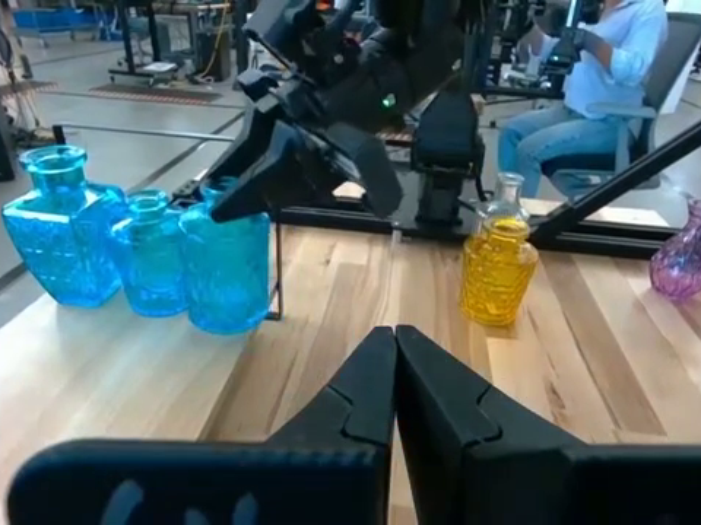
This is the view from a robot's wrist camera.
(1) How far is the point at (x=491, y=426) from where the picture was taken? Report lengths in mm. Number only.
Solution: 61
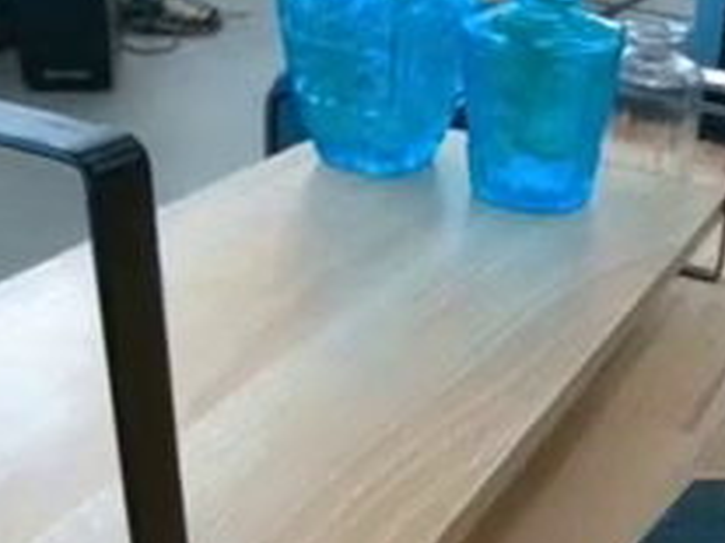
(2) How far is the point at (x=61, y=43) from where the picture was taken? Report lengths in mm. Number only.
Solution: 3694
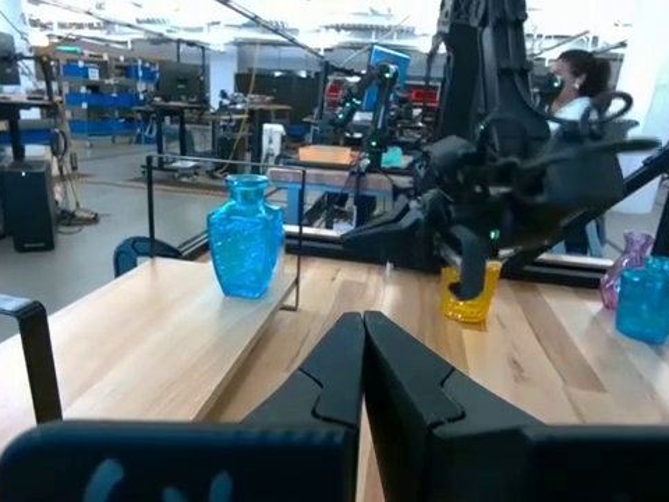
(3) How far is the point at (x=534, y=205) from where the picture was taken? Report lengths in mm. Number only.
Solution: 390
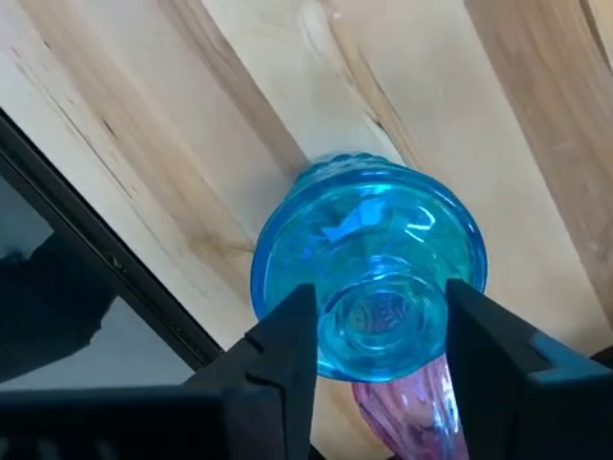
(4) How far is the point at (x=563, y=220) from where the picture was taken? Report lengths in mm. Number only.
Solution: 194
